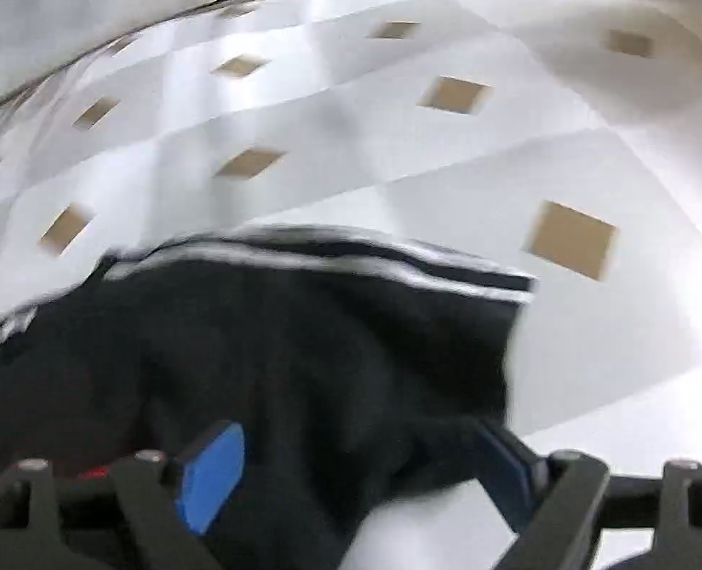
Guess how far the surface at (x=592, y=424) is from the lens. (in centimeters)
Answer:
Roughly 21.0 centimeters.
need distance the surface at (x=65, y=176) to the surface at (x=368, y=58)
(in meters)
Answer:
Roughly 0.322 meters.
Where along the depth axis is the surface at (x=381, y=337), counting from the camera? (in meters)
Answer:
Roughly 0.240 meters.
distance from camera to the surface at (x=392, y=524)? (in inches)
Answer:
Roughly 7.8 inches.
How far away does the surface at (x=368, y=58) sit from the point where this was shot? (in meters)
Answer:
Roughly 0.503 meters.
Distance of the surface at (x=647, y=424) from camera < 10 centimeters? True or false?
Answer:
False.
